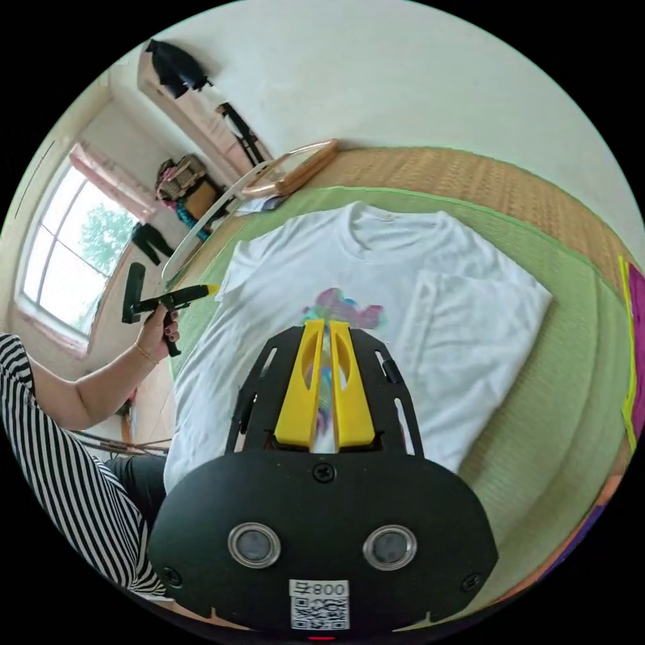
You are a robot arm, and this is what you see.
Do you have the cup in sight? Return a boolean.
False
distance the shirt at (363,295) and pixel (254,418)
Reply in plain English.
From the shirt at (363,295) to pixel (254,418) it is 24.5 centimetres.
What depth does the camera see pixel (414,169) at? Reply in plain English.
The distance between the lens and pixel (414,169) is 34.9 centimetres.
